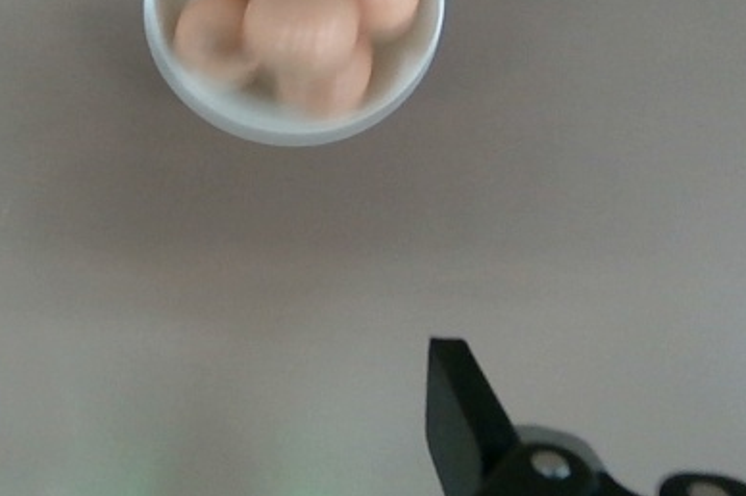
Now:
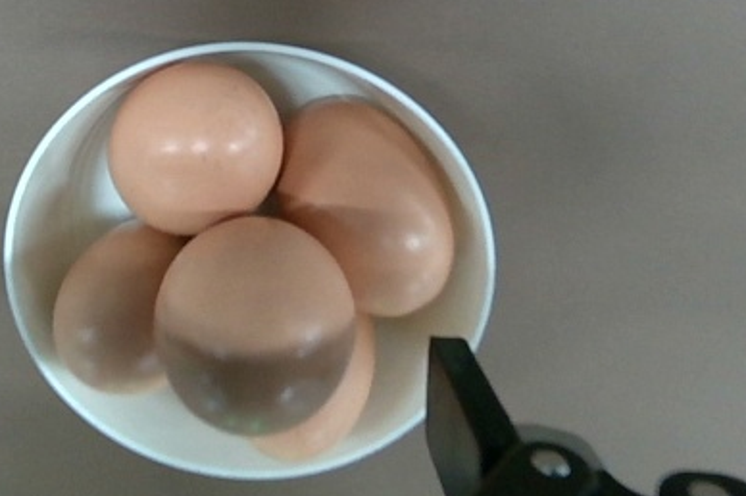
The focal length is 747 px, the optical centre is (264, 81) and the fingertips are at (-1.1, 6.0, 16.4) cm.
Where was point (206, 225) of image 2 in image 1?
out of view
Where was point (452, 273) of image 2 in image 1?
[419, 7]
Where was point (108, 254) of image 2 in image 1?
out of view
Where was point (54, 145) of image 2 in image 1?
out of view
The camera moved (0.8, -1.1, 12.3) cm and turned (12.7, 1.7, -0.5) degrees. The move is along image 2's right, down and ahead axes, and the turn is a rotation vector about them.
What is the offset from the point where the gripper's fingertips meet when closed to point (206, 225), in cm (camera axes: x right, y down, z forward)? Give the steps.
Match in image 1: out of view, so can't triangulate
Depth by eye ~ 19.3 cm
Right of the camera = (x - centre x) * depth / focal length = (206 - 264) * 19.3 / 747 = -1.5 cm
Down from the camera = (y - centre y) * depth / focal length = (225 - 81) * 19.3 / 747 = 3.7 cm
Offset = (right, down, depth) - fingertips = (-1.5, 3.7, 19.3) - (-1.1, 6.0, 16.4) = (-0.4, -2.3, 2.9) cm
Would closing now pinch that exact spot? no
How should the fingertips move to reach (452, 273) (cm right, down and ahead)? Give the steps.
Match in image 1: (419, 7)
Lens distortion: small
With the camera's turn undone = (419, 7) rotated by (-12.7, -1.7, 0.5) degrees = (396, 175)
Parallax in y = 175 - 273 = -98 px
Pixels from centre = 175 - 81 = 94 px
Depth = (focal length * move down - pixels from centre * move ahead) / parallax = (747 * (-1.1) - 94 * 12.3) / (-98) = (-821.7 - 1156.2) / (-98) = -1977.9 / (-98) = 20.2 cm
Right of the camera = (x - centre x) * depth / focal length = (452 - 264) * 20.2 / 747 = 5.1 cm
Down from the camera = (y - centre y) * depth / focal length = (273 - 81) * 20.2 / 747 = 5.2 cm
Offset = (right, down, depth) - fingertips = (5.1, 5.2, 20.2) - (-1.1, 6.0, 16.4) = (6.2, -0.8, 3.8) cm
Would closing now pinch that exact spot? no
